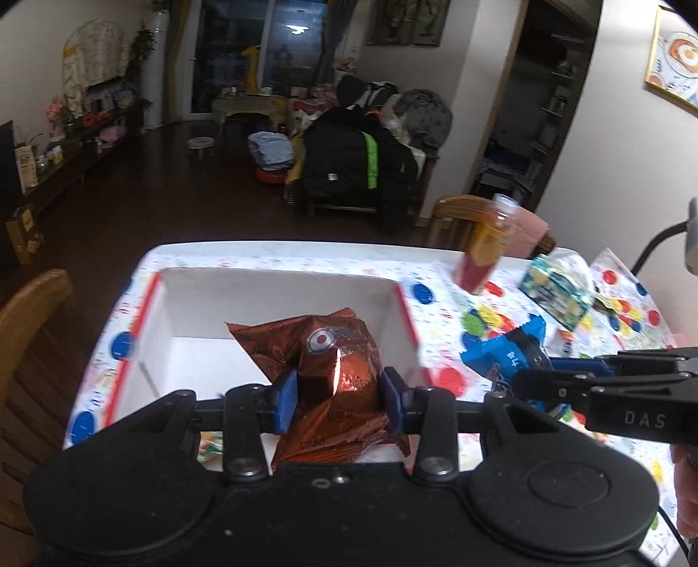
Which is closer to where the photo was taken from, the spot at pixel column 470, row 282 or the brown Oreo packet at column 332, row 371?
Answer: the brown Oreo packet at column 332, row 371
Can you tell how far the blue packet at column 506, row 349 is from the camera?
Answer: ~18.7 cm
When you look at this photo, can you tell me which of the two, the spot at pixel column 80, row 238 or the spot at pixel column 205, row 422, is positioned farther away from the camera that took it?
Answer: the spot at pixel column 80, row 238
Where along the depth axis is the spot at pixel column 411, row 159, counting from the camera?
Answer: ~184.7 cm
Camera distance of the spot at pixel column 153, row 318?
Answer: ~30.0 cm
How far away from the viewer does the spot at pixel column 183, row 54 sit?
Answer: ~317.6 cm
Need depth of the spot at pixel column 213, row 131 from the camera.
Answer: ~338.3 cm
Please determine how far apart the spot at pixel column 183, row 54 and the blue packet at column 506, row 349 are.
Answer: ~510.1 cm
